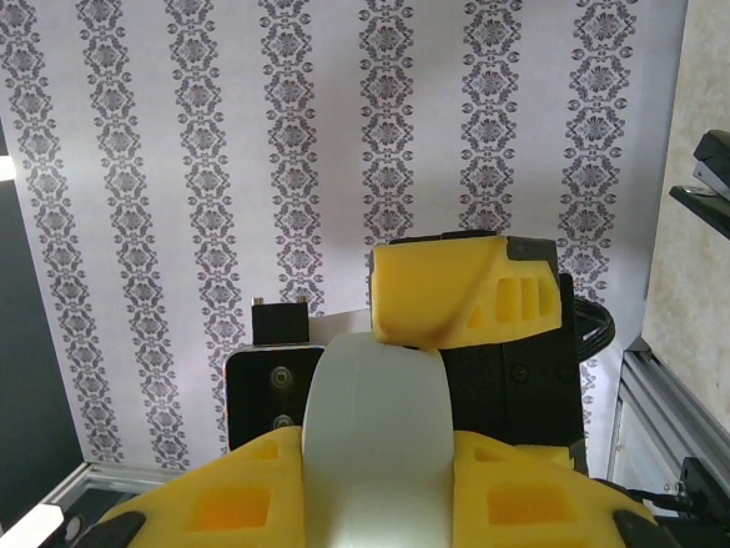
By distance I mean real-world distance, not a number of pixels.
The spot at 176,79 lies at a distance from the spot at 484,356 of about 675 mm.
The depth offset of the spot at 197,415 relative to the spot at 462,385 is 684 mm.
In this photo, of the spot at 176,79 and the spot at 494,381, the more distant one is the spot at 176,79.
The spot at 484,356 lies at roughly 174 mm from the camera.
The depth of the spot at 422,307 is 106 mm.
From where the picture was taken, the spot at 24,300 is about 1503 mm away.
The spot at 494,381 and the spot at 197,415 sit about 791 mm from each other.
